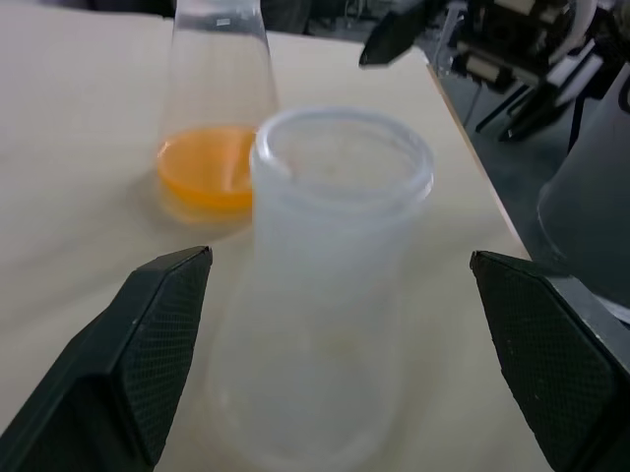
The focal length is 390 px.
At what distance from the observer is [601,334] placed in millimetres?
61

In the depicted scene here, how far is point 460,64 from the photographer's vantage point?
26.2cm

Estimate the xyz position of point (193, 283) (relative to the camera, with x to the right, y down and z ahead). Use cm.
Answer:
(-2.7, 1.1, 8.7)

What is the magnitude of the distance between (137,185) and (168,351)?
0.229 metres

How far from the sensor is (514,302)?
0.081 meters

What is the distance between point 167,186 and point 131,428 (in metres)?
0.235

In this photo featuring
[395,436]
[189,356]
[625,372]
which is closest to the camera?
[625,372]

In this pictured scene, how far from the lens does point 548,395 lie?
6.9cm

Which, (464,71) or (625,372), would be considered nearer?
(625,372)

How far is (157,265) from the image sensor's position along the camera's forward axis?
7.9 centimetres

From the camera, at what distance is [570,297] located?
0.068 m

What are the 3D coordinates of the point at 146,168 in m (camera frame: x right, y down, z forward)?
(-0.123, -0.050, 0.283)

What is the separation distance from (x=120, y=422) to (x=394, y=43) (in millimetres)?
230

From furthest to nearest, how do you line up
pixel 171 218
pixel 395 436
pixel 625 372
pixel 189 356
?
pixel 171 218 > pixel 395 436 > pixel 189 356 > pixel 625 372

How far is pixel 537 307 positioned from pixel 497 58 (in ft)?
0.730

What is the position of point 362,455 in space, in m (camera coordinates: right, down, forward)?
(0.020, 0.089, 0.156)

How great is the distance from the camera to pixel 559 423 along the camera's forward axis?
6.6 cm

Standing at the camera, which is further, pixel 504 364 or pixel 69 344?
pixel 504 364

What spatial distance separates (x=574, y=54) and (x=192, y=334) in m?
0.260

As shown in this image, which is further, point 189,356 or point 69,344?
point 189,356

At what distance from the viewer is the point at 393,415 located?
6.59 inches

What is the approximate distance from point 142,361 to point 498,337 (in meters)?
0.074

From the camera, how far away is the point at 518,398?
0.254ft
